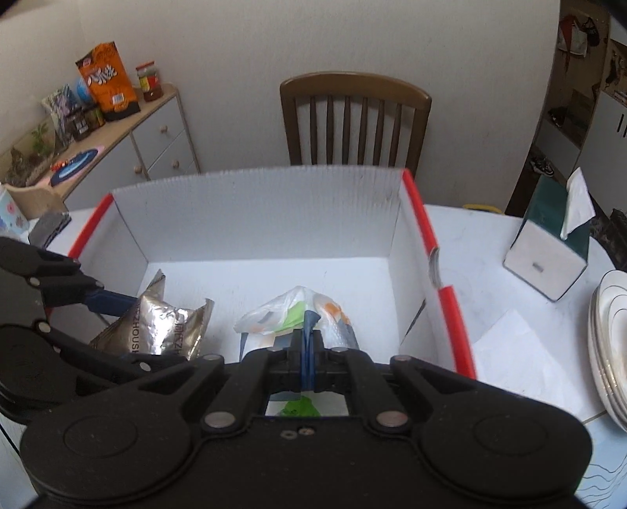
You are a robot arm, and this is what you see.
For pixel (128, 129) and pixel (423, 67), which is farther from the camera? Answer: pixel (423, 67)
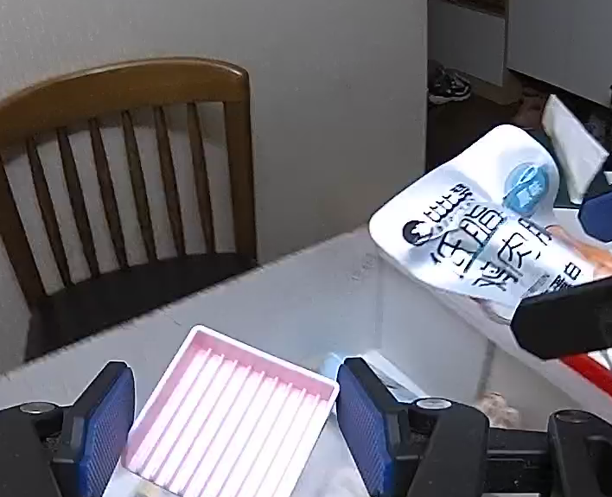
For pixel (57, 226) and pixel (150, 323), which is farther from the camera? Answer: pixel (57, 226)
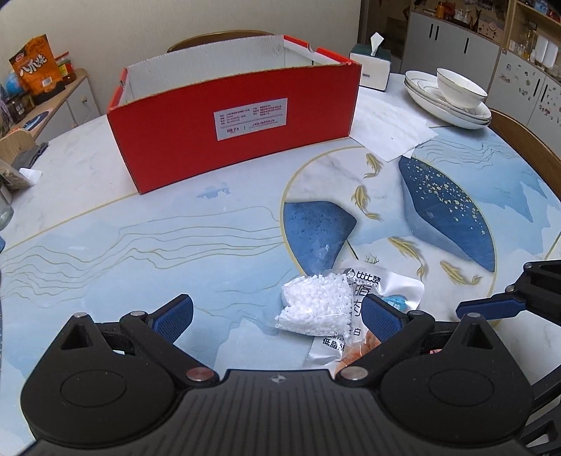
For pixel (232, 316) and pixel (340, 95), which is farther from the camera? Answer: pixel (340, 95)
